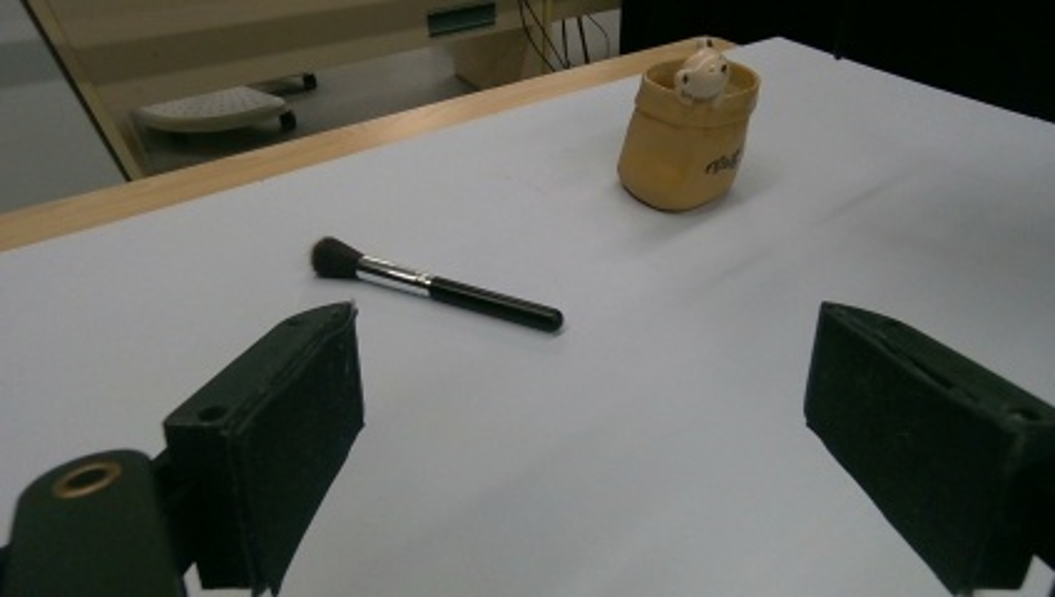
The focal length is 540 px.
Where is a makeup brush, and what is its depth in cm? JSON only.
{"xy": [339, 262], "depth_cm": 30.4}
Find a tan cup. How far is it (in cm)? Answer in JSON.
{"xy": [683, 145], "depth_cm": 33.2}
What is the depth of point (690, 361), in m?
0.266
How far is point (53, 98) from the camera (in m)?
1.072
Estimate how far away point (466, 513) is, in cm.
20.8
